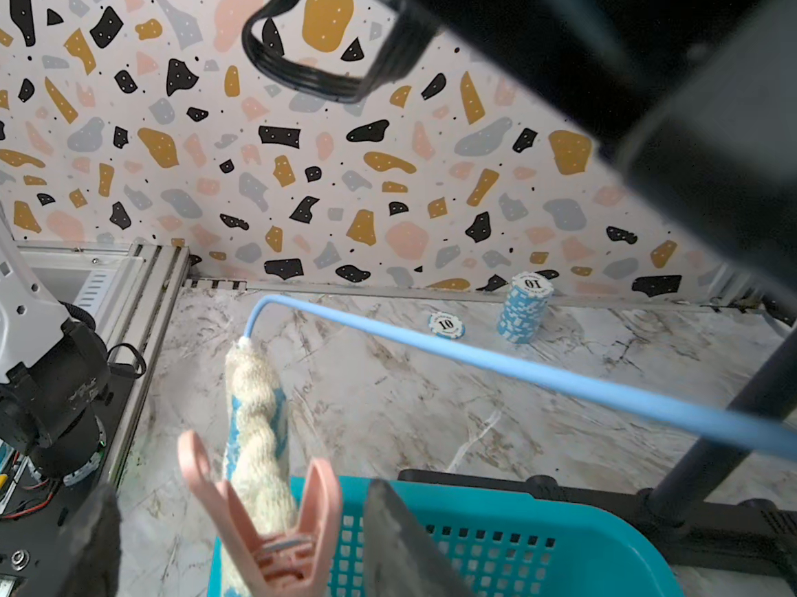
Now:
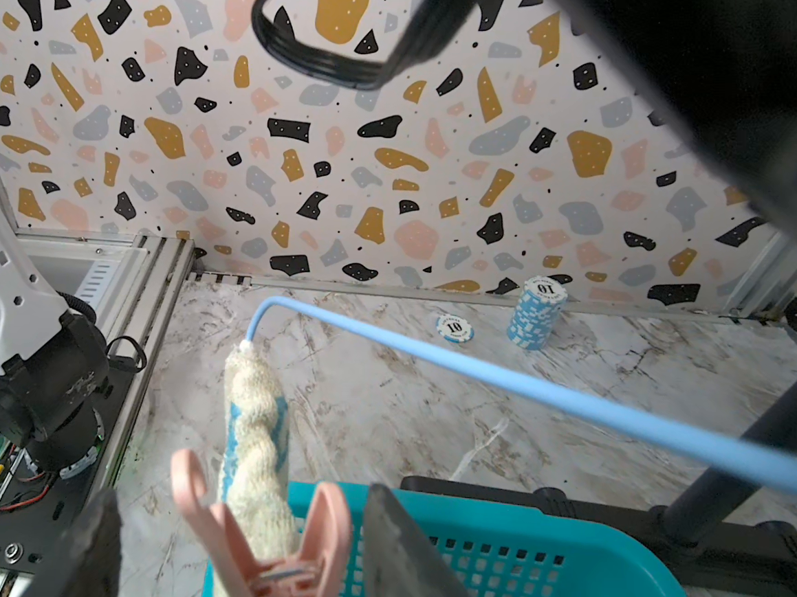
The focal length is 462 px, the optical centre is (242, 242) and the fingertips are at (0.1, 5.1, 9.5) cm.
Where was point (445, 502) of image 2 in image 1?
[441, 491]
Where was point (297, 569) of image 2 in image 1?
[296, 539]
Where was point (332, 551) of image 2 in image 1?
[325, 519]
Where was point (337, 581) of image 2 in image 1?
[331, 550]
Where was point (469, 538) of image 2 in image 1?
[464, 525]
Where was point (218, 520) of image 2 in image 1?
[222, 494]
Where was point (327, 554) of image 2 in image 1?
[321, 523]
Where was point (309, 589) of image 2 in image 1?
[307, 557]
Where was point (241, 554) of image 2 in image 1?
[244, 527]
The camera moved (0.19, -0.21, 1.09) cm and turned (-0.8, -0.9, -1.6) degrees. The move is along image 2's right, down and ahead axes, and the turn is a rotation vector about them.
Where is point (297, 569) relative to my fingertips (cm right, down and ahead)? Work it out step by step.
In image 1: (296, 539)
Lens distortion: small
Without the rotation = (296, 539) rotated by (0.8, 0.9, 1.6) degrees = (295, 532)
Shift in y = 532 - 569 = -37 px
Pixels from centre = 532 - 242 = 290 px
Depth = (focal length × move down - pixels from centre × move ahead) / shift = (462 × (-0.21) - 290 × 1.09) / (-37) = (-97.02 - 316.1) / (-37) = -413.12 / (-37) = 11.2 cm
Right of the camera ≈ 1.3 cm
Down from the camera ≈ 7.4 cm
Offset = (right, down, depth) - fingertips = (1.3, 7.4, 11.2) - (0.1, 5.1, 9.5) = (1.2, 2.3, 1.7) cm
Would the fingertips close on that exact spot? no
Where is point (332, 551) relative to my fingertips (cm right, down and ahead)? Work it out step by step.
In image 1: (325, 519)
Lens distortion: small
Without the rotation = (325, 519) rotated by (0.8, 0.9, 1.6) degrees = (324, 513)
Shift in y = 513 - 551 = -38 px
Pixels from centre = 513 - 242 = 271 px
Depth = (focal length × move down - pixels from centre × move ahead) / shift = (462 × (-0.21) - 271 × 1.09) / (-38) = (-97.02 - 295.39) / (-38) = -392.41 / (-38) = 10.3 cm
Right of the camera ≈ 2.0 cm
Down from the camera ≈ 6.4 cm
Offset = (right, down, depth) - fingertips = (2.0, 6.4, 10.3) - (0.1, 5.1, 9.5) = (1.9, 1.3, 0.8) cm
Would the fingertips close on that exact spot? maybe
